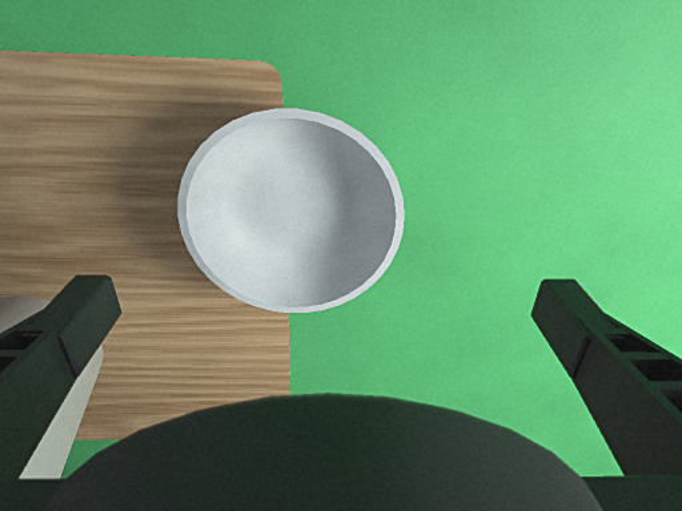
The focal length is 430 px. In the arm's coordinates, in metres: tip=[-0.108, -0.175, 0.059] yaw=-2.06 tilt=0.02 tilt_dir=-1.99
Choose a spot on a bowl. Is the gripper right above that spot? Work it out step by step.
Bowl: at (291, 210)
Spot straight below the gripper: (327, 192)
Offset right in the picture ≈ -0.015 m
Offset up in the picture ≈ -0.008 m
Picture right, in the arm's axes = (cos(yaw), sin(yaw)) = (cos(-2.06), sin(-2.06)) = (-0.470, -0.883)
Picture up, in the arm's axes = (-sin(yaw), cos(yaw)) = (0.883, -0.470)
Move = offset right × picture right + offset up × picture up = -0.015 × (-0.470, -0.883) + (-0.008) × (0.883, -0.470) = (0.000, 0.017) m
New position = tip + move = (-0.108, -0.175) + (0.000, 0.017) = (-0.108, -0.158) m
Length of the move = √(0.000² + 0.017²) = 0.017 m
Lined up (within 0.02 m)? 0.017 < 0.02, so yes
